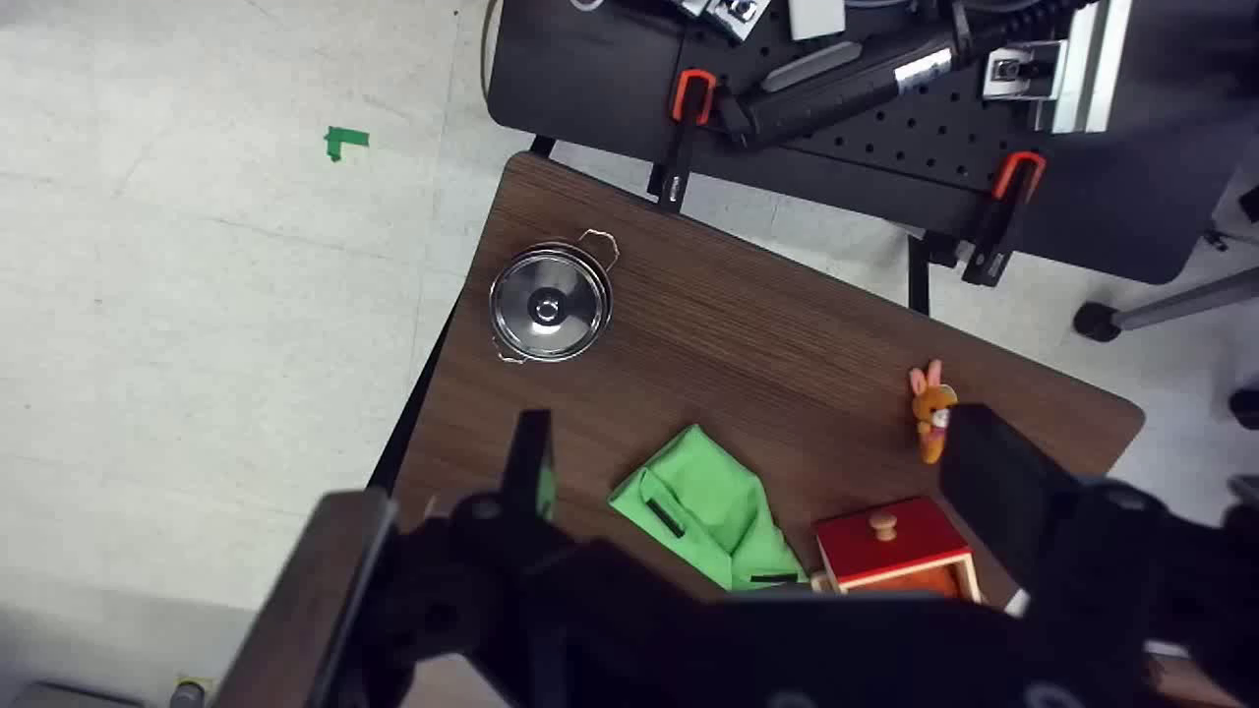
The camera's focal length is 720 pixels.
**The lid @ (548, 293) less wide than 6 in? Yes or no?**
yes

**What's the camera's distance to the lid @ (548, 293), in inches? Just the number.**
22.7

